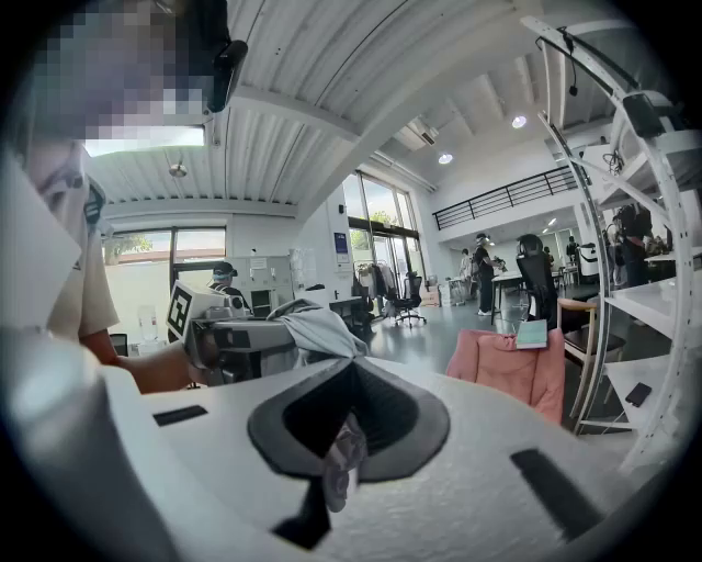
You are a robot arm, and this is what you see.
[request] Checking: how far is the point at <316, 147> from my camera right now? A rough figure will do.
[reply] 161 centimetres
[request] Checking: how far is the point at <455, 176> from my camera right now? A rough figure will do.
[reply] 531 centimetres
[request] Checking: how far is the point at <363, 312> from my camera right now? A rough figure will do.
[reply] 332 centimetres
